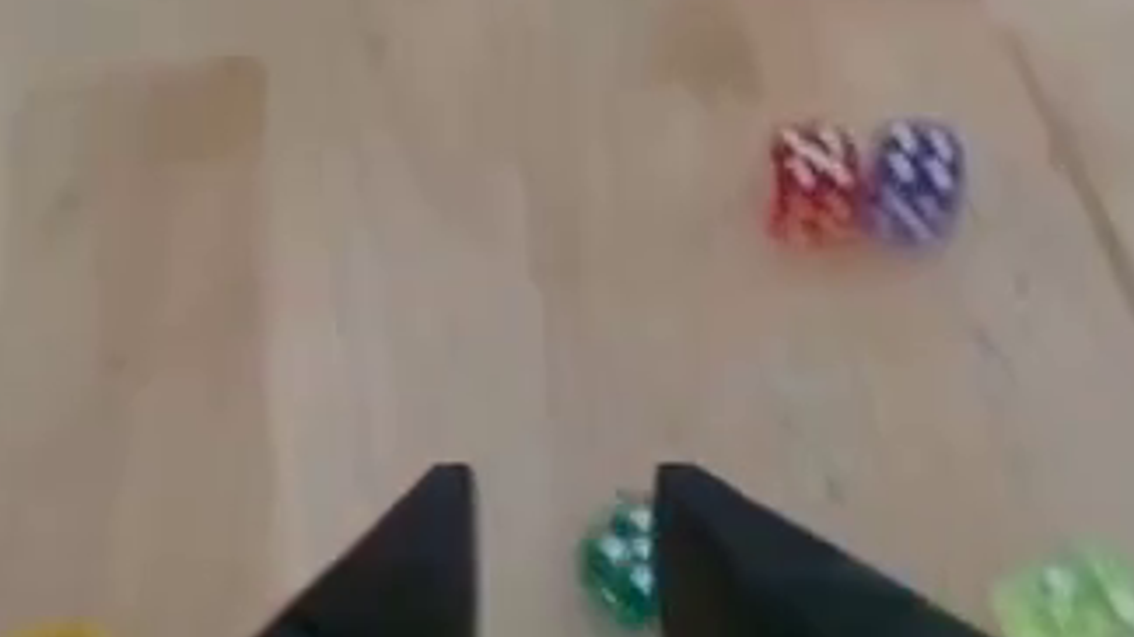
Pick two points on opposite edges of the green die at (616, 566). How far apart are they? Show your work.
Physical span ≈ 1.7 cm
Edge pixels: (614, 506), (620, 628)
Span in pixels = √((620 - 614)² + (628 - 506)²) = 122 px
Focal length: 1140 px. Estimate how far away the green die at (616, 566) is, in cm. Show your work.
Depth = focal length · physical span / span in pixels = 1140 · 1.7 / 122 = 15.9 cm
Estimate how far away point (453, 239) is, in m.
0.194
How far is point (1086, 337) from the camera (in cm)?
17.6
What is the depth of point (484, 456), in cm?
17.4
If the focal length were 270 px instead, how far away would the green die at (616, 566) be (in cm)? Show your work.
Depth = focal length · physical span / span in pixels = 270 · 1.7 / 122 = 3.8 cm
